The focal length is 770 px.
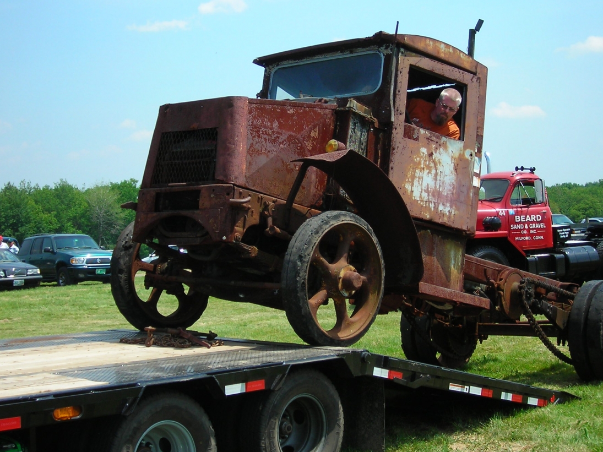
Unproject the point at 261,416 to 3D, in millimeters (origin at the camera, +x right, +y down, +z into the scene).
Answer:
(-230, 1086, 4441)

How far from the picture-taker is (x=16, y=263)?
20.5 metres

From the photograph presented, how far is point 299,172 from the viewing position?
5.64 meters

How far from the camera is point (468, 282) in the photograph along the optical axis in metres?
7.49

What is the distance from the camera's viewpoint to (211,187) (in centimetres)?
536

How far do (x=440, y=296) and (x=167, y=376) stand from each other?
3037 mm

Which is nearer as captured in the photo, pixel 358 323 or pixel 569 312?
pixel 358 323

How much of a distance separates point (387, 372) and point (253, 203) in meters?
1.48

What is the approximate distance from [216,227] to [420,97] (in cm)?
267

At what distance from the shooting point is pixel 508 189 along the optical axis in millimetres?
15042

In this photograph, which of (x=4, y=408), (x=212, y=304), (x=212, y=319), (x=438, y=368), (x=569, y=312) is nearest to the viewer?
(x=4, y=408)

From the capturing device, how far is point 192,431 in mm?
4157

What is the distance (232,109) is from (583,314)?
13.8ft

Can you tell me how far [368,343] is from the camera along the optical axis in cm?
1040

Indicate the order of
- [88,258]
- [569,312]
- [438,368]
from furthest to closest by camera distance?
[88,258], [569,312], [438,368]

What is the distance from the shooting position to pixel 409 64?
6.29 meters

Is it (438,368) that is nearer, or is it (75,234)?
(438,368)

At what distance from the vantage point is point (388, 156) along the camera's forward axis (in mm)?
6093

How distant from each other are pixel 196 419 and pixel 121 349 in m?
1.38

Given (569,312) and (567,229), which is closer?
(569,312)

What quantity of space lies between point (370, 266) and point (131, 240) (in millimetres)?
1950

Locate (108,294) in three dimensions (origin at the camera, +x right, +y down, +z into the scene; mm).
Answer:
(-4376, 1546, 17450)

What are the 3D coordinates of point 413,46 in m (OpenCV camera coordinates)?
(0.93, -1.48, 6.28)
